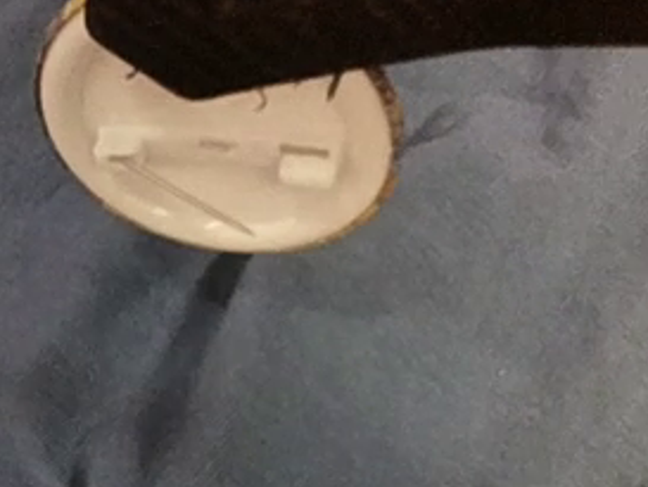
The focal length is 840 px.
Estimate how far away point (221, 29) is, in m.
0.071
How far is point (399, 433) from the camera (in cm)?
14.1
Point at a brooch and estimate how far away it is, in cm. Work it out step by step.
Position in the image: (224, 157)
Endpoints: (39, 92), (390, 186)
Span in the image = √((390 - 39)² + (186 - 92)²) = 363 px
True span ≈ 4.2 cm
Depth = focal length × true span / span in the image = 840 × 4.2 / 363 = 9.7 cm
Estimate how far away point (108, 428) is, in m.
0.140
